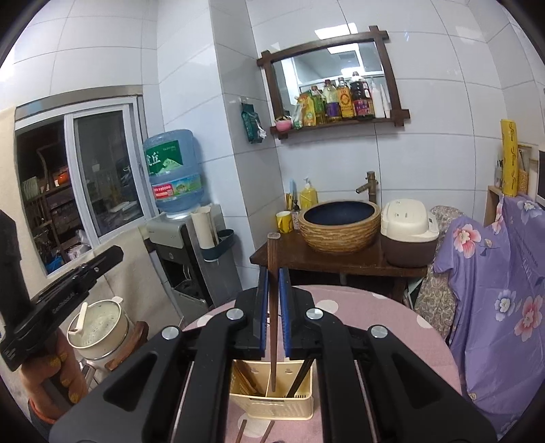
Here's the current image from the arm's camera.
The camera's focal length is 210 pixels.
Give me the range from the camera to the surface at (128, 203).
A) 97 cm
B) 49 cm
A
Of the two, the surface at (190, 201) and the surface at (279, 225), which is closest to the camera?
A) the surface at (279, 225)
B) the surface at (190, 201)
B
Can you estimate how far the surface at (238, 168) is from the surface at (279, 225)?
A) 20 cm
B) 41 cm
C) 10 cm
B
